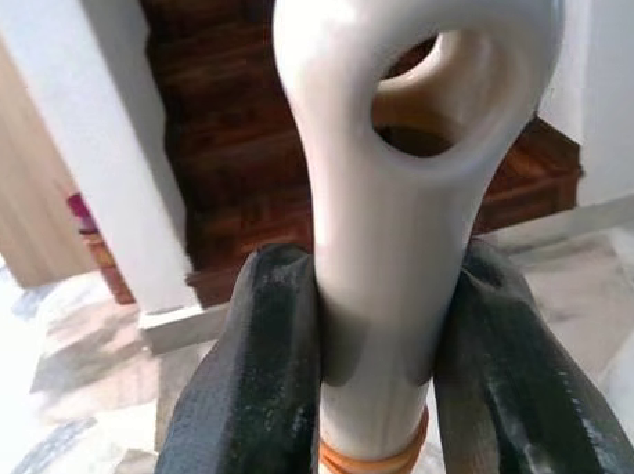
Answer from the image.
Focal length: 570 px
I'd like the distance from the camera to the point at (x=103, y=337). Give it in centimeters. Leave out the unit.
136.2
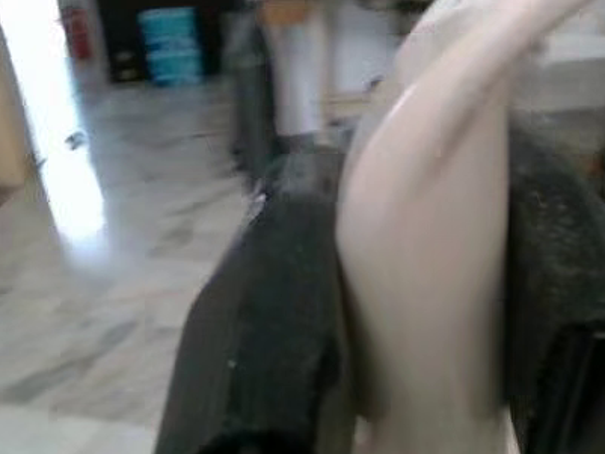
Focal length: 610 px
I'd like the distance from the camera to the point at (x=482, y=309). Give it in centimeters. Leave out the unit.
6.9
